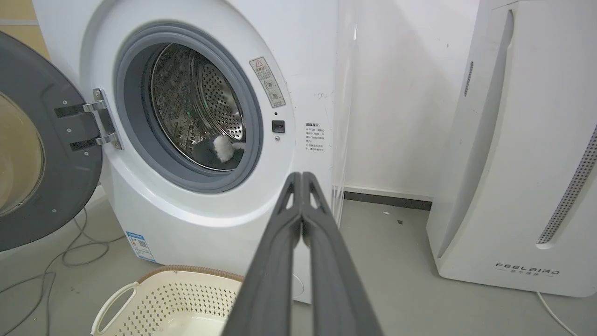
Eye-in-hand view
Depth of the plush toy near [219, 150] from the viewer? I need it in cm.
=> 57.3cm.
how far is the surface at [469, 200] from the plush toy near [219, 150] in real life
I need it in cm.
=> 61.9cm.
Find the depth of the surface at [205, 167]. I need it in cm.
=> 60.0cm.
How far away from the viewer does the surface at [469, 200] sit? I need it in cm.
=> 54.0cm.
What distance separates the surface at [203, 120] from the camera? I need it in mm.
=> 571mm.
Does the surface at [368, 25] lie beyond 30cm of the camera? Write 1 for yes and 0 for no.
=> 1
